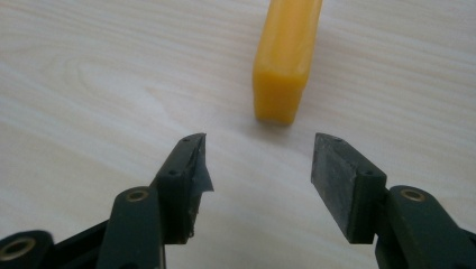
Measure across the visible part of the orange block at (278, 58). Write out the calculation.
Actual size ≈ 3.1 cm
Edge pixels: (256, 54), (310, 64)
Size in the image = √((310 − 256)² + (64 − 54)²) = 55 px
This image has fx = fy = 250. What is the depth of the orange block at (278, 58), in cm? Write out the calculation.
Distance from the camera = focal length × actual size / size in the image = 250 × 3.1 / 55 = 14.1 cm
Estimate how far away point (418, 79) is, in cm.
19.0
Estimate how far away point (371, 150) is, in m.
0.176
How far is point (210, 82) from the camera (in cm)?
19.9
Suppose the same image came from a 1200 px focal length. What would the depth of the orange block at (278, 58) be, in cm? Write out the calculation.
Distance from the camera = focal length × actual size / size in the image = 1200 × 3.1 / 55 = 67.6 cm
